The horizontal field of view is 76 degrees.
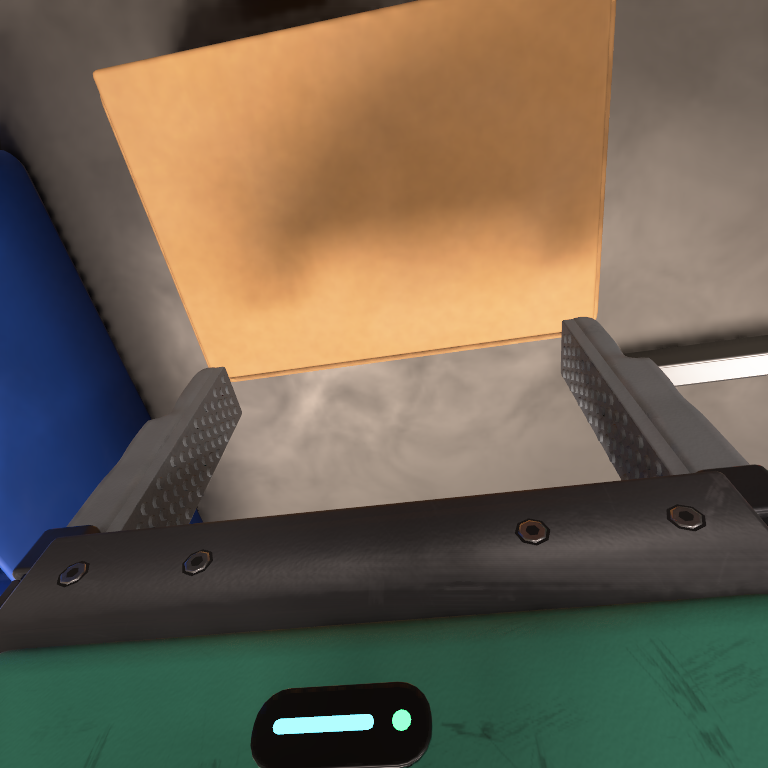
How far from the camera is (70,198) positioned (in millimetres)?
251

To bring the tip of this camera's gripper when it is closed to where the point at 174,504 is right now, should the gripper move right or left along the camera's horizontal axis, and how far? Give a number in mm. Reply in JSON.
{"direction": "left", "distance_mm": 56}

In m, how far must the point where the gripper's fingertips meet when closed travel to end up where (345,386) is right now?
0.14

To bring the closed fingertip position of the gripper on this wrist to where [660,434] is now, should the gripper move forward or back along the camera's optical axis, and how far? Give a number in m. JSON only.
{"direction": "back", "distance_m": 0.063}

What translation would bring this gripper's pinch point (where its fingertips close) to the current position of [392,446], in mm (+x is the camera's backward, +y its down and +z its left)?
(-165, 47, -3)

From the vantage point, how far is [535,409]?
311mm

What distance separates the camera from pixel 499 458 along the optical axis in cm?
33.3

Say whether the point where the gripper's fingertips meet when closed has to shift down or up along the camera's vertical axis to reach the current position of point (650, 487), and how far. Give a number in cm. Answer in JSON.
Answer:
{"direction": "down", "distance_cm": 2.0}

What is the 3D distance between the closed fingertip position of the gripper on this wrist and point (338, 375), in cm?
14.1

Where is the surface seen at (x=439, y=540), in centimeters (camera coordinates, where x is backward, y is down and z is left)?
(-7.1, 2.3, -0.8)

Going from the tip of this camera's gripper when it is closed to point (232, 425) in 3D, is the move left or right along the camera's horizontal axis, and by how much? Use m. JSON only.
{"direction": "left", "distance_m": 0.054}

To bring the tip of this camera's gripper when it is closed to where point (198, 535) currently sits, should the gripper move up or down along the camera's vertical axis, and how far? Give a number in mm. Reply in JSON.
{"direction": "down", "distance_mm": 30}

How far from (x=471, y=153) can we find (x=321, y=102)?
56 millimetres

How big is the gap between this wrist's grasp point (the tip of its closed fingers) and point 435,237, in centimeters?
6.2

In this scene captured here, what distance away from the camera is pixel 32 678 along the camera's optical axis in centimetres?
6.2

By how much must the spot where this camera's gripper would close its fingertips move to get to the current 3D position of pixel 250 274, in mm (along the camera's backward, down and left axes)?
(-38, -40, 58)

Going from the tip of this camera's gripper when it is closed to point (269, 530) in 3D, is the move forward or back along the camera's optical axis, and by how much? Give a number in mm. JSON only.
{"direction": "back", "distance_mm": 87}

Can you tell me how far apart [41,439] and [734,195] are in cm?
35.6

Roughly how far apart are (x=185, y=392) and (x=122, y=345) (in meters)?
0.17

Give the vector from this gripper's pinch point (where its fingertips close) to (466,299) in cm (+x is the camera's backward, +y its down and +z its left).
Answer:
(-4.1, -3.1, -3.2)
